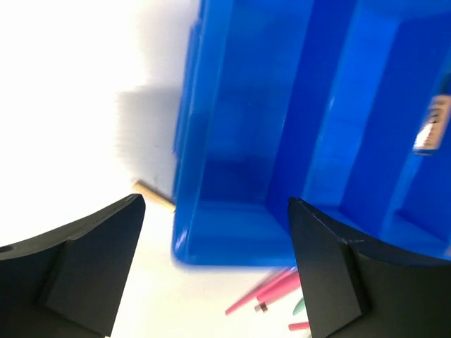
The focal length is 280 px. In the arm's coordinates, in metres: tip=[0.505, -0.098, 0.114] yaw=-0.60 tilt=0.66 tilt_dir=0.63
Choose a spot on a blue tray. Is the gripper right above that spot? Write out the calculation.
Blue tray: at (307, 93)
Going straight down, the gripper lands at: (191, 162)
Offset right in the picture ≈ 0.089 m
Offset up in the picture ≈ 0.058 m
Picture right, in the arm's axes = (cos(yaw), sin(yaw)) = (cos(-0.60), sin(-0.60)) = (0.825, -0.565)
Picture up, in the arm's axes = (-sin(yaw), cos(yaw)) = (0.565, 0.825)
Move = offset right × picture right + offset up × picture up = 0.089 × (0.825, -0.565) + 0.058 × (0.565, 0.825) = (0.106, -0.002) m
Target = tip + move = (0.505, -0.098) + (0.106, -0.002) = (0.611, -0.100) m
Distance to move = √(0.106² + (-0.002)²) = 0.106 m
Lined up (within 0.02 m)? 0.106 ≥ 0.02, so no
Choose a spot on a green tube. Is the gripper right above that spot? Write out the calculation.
Green tube: at (299, 306)
Going straight down, the gripper lands at: (191, 162)
Offset right in the picture ≈ 0.124 m
Offset up in the picture ≈ -0.183 m
Picture right, in the arm's axes = (cos(yaw), sin(yaw)) = (cos(-0.60), sin(-0.60)) = (0.825, -0.565)
Picture up, in the arm's axes = (-sin(yaw), cos(yaw)) = (0.565, 0.825)
Move = offset right × picture right + offset up × picture up = 0.124 × (0.825, -0.565) + (-0.183) × (0.565, 0.825) = (-0.001, -0.221) m
Target = tip + move = (0.505, -0.098) + (-0.001, -0.221) = (0.504, -0.319) m
Distance to move = √((-0.001)² + (-0.221)²) = 0.221 m
Lined up (within 0.02 m)? 0.221 ≥ 0.02, so no
